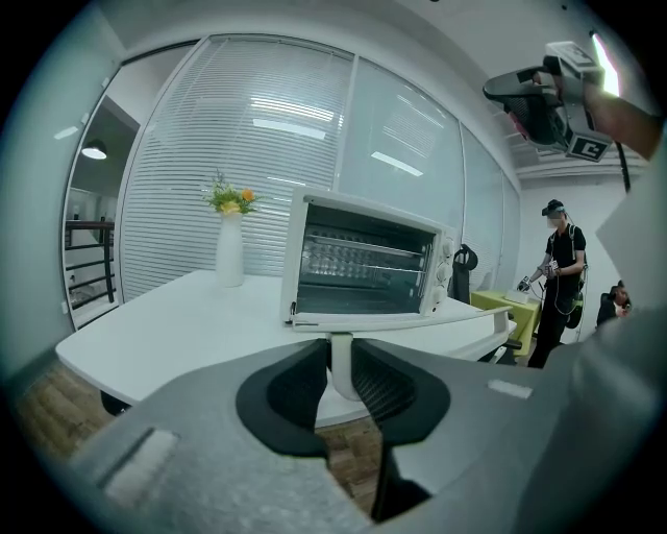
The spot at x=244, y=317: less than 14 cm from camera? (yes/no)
No
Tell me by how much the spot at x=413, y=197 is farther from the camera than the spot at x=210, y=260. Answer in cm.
Around 26.5 cm
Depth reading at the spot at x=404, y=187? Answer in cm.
Around 83.6 cm
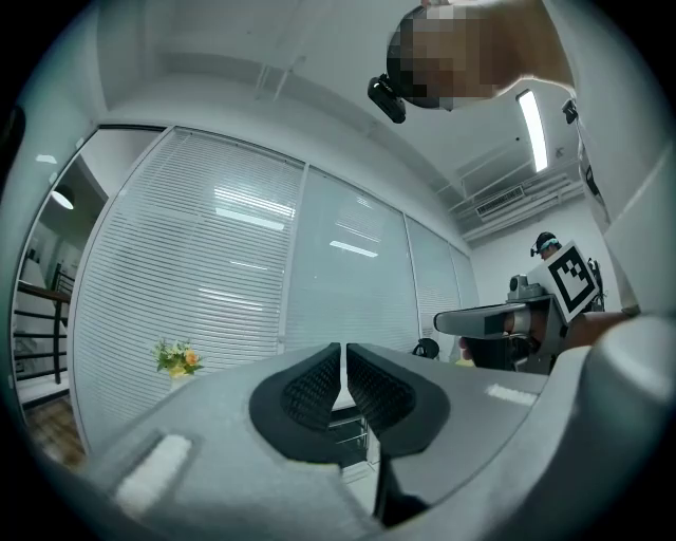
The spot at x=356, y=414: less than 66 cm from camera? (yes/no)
Yes
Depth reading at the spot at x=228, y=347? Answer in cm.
Around 57.6 cm
